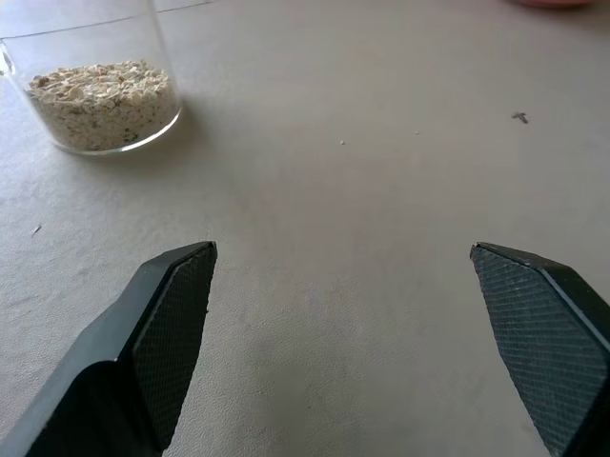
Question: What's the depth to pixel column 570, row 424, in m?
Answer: 0.06 meters

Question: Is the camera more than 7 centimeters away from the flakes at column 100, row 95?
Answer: yes

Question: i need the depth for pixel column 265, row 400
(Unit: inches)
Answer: 4 inches

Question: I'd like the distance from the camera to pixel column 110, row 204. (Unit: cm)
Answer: 16 centimeters

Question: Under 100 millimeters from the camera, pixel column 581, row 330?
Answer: yes

